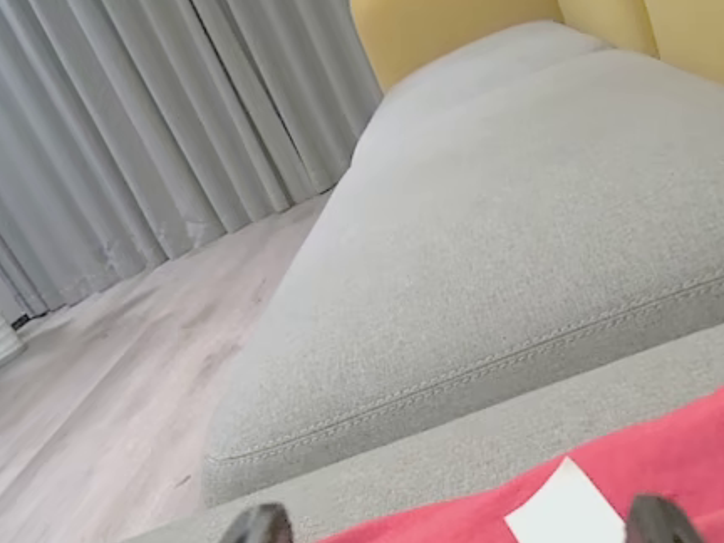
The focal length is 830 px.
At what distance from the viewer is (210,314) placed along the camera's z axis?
2.57 m

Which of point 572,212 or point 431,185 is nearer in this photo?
point 572,212

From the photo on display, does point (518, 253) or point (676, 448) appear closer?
point (676, 448)

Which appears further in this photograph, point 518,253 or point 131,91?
point 131,91

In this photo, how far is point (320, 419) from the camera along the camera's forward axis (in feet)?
1.83

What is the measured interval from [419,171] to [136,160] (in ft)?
9.63

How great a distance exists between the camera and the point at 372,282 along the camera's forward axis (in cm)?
69.0

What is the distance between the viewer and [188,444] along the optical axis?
5.338ft

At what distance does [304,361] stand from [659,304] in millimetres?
256

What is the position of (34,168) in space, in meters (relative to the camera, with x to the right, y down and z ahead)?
(-1.363, -0.405, 3.799)

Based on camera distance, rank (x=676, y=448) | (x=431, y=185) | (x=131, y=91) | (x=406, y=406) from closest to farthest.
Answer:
(x=676, y=448)
(x=406, y=406)
(x=431, y=185)
(x=131, y=91)

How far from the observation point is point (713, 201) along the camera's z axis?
0.56m

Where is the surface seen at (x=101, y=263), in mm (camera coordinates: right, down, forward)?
(-1144, -15, 3892)

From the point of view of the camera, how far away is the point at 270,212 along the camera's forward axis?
3.77 metres

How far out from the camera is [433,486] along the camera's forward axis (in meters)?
0.32

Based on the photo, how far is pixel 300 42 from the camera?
3.58 metres

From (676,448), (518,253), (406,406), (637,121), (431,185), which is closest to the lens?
(676,448)

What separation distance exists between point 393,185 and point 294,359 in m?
0.43

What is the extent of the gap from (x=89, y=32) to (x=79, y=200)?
666mm

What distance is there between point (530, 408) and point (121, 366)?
2228 millimetres

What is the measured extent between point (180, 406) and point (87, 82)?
2.19 meters

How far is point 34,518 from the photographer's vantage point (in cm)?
162.4

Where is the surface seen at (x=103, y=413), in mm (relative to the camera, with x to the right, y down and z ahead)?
(-638, 351, 2091)
